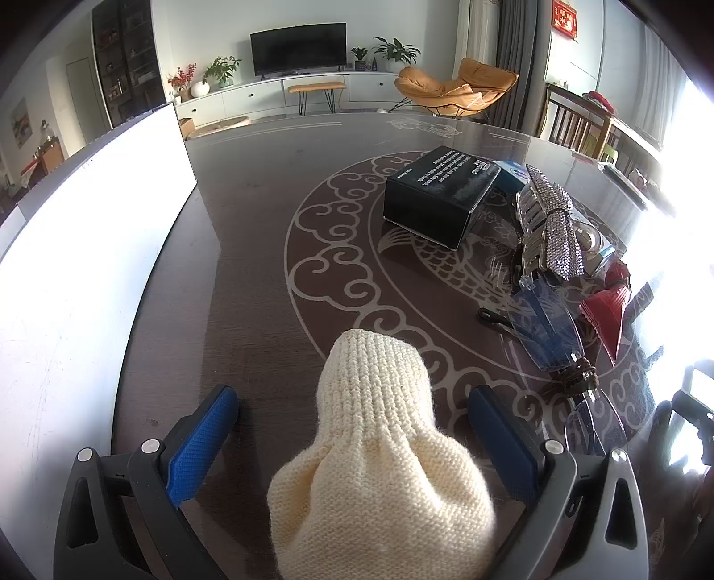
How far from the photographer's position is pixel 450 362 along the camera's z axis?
0.442 feet

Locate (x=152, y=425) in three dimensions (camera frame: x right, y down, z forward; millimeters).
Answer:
(-108, 64, 111)

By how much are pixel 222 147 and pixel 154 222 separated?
0.238 metres

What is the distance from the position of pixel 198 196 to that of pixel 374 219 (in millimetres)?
190

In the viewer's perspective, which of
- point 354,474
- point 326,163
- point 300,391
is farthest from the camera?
point 326,163

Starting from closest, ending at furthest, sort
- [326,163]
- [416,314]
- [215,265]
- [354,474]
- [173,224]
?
[354,474], [416,314], [215,265], [173,224], [326,163]

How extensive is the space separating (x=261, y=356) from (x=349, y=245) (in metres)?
0.096

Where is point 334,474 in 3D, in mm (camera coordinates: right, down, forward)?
(-4, 44, 63)

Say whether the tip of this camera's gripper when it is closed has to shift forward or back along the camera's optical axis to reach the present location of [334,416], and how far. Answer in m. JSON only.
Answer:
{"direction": "back", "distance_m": 0.047}

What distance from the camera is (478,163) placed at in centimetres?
20.1

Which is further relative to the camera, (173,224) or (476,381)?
(173,224)

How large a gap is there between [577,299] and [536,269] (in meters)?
0.069

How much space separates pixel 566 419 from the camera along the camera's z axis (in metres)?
0.109

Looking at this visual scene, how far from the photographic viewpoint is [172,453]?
63 millimetres

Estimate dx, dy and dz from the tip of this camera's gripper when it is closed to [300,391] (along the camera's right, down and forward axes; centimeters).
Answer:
(-2.4, 0.5, -0.3)

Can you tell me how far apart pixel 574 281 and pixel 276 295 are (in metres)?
0.228

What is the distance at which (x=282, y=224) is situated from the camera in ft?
0.667

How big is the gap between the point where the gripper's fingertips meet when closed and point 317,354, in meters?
0.022

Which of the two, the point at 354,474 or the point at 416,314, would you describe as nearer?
the point at 354,474

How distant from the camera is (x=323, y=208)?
0.215 meters

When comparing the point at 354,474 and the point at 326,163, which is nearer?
the point at 354,474

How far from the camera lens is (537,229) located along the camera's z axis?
0.478 ft

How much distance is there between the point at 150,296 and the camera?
163 millimetres

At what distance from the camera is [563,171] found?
317 millimetres

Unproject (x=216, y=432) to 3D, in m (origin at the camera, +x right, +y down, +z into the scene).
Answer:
(-0.053, 0.049, 0.092)

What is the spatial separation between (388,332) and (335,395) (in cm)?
6.3

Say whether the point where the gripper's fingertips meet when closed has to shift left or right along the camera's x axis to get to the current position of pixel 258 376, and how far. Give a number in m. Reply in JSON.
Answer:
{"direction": "left", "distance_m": 0.047}
